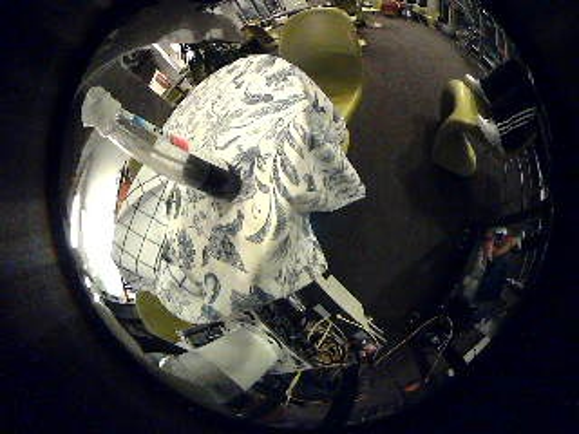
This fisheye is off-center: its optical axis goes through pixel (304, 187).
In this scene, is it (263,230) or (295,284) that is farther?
(295,284)

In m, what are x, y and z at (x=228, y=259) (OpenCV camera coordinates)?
(-0.108, 0.107, 0.155)

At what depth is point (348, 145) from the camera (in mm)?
1054

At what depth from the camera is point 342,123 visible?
514 mm

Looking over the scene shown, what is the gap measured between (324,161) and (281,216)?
0.151m

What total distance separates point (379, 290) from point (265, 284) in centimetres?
94.7

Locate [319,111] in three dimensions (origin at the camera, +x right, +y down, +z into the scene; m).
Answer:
(0.033, -0.205, 0.373)

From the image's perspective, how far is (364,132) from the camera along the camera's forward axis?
105.2 centimetres

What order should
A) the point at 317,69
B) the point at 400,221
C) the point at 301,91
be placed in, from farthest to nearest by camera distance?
the point at 400,221 → the point at 317,69 → the point at 301,91

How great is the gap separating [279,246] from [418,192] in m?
1.056

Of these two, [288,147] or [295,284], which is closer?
[288,147]

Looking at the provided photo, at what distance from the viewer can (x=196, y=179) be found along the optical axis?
0.120 metres

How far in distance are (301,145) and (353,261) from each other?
89.2 cm

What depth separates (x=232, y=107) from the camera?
0.266 metres

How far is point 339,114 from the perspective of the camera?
1.580ft

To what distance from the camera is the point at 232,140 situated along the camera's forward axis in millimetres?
224

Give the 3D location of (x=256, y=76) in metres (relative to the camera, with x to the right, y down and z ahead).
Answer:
(-0.136, -0.275, 0.289)

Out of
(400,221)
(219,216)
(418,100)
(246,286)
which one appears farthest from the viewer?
(418,100)

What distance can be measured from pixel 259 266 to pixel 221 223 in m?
0.085

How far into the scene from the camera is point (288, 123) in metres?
0.197

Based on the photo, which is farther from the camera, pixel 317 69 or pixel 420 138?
pixel 420 138

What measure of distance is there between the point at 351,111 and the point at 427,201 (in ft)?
2.756

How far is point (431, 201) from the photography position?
771 mm
